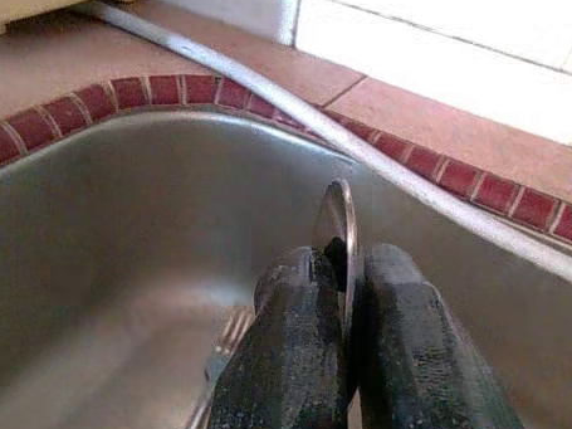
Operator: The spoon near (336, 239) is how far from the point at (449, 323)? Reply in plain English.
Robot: Just about 1.2 inches.
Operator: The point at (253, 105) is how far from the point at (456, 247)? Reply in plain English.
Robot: Just about 5.3 inches.
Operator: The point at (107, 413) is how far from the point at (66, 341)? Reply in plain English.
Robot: Just about 2.0 inches.
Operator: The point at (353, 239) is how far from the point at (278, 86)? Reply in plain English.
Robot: Just about 8.3 inches.
